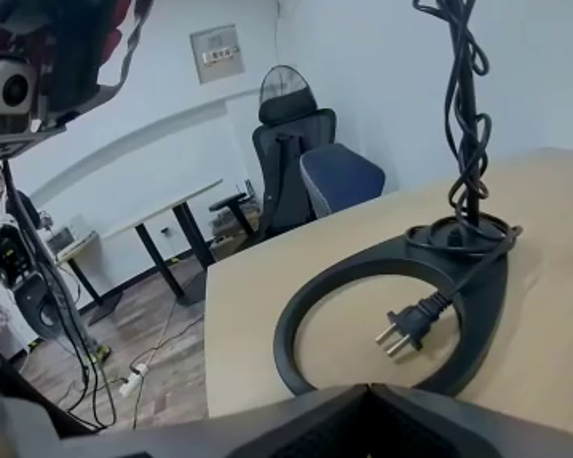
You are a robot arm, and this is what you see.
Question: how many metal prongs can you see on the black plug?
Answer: there are two prongs on it.

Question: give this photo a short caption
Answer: a tilted view of a workspace with a corded black stand on a table.

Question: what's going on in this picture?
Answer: a black plug rests on a ring-shaped black stand on a tan table, with its cord wrapped around the stand's pole and office chairs and desks in the background.

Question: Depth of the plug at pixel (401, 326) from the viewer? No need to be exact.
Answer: 119 millimetres

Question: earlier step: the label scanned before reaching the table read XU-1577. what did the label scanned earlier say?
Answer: the label read XU-1577.

